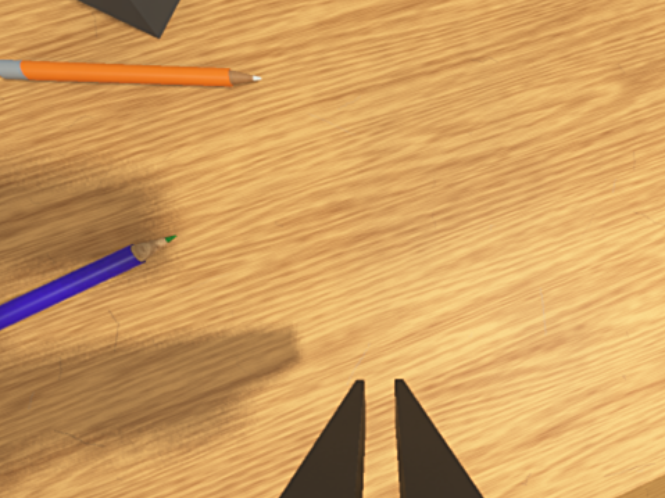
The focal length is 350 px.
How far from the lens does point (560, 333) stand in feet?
0.513

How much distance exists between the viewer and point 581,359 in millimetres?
154

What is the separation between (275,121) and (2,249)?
13.3 centimetres

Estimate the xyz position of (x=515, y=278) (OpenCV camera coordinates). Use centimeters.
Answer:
(9.2, 1.5, 16.1)

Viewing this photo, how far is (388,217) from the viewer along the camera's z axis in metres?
0.168

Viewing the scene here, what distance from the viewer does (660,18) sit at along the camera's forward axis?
0.174 m

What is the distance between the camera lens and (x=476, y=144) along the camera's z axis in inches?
6.70

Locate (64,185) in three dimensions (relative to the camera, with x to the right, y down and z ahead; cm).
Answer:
(-11.8, -2.7, 17.6)

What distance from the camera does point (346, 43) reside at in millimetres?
179

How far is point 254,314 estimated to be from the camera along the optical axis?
165mm

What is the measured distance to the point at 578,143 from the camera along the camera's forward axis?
16.8cm

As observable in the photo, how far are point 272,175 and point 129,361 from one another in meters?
0.107

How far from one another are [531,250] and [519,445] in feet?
0.317

